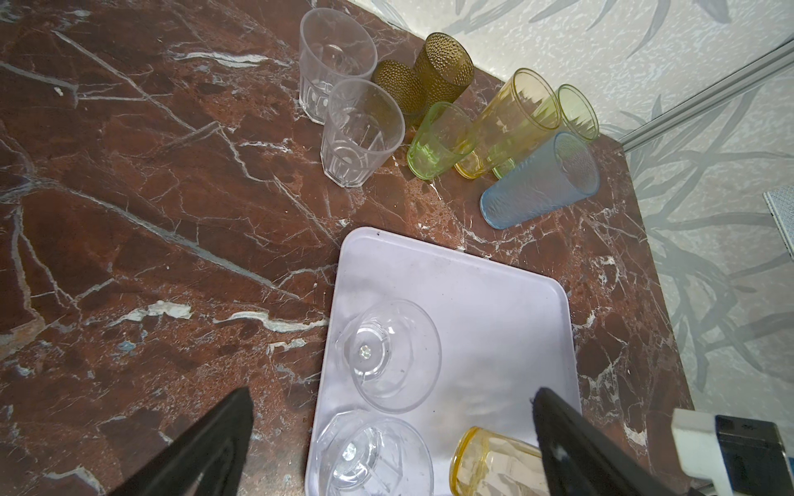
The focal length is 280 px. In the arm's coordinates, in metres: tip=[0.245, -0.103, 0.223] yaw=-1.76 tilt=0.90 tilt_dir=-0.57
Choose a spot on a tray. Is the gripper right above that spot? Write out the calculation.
Tray: at (497, 308)
Going straight down, the gripper lands at: (298, 374)
Error right in the picture ≈ 0.267 m
Error up in the picture ≈ 0.074 m
Picture right, in the arm's axes = (cos(yaw), sin(yaw)) = (cos(-1.76), sin(-1.76)) = (-0.188, -0.982)
Picture up, in the arm's axes = (-sin(yaw), cos(yaw)) = (0.982, -0.188)
Move = error right × picture right + error up × picture up = 0.267 × (-0.188, -0.982) + 0.074 × (0.982, -0.188) = (0.022, -0.276) m
Target = tip + move = (0.245, -0.103) + (0.022, -0.276) = (0.267, -0.379) m
Distance to move = √(0.022² + (-0.276)²) = 0.277 m
Lined up (within 0.02 m)? 0.277 ≥ 0.02, so no
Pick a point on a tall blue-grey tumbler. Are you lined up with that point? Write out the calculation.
Tall blue-grey tumbler: at (555, 178)
Going straight down, the gripper lands at: (298, 374)
Error right in the picture ≈ 0.251 m
Error up in the picture ≈ 0.201 m
Picture right, in the arm's axes = (cos(yaw), sin(yaw)) = (cos(-1.76), sin(-1.76)) = (-0.188, -0.982)
Picture up, in the arm's axes = (-sin(yaw), cos(yaw)) = (0.982, -0.188)
Move = error right × picture right + error up × picture up = 0.251 × (-0.188, -0.982) + 0.201 × (0.982, -0.188) = (0.150, -0.284) m
Target = tip + move = (0.245, -0.103) + (0.150, -0.284) = (0.395, -0.387) m
Distance to move = √(0.150² + (-0.284)²) = 0.321 m
Lined up (within 0.02 m)? 0.321 ≥ 0.02, so no
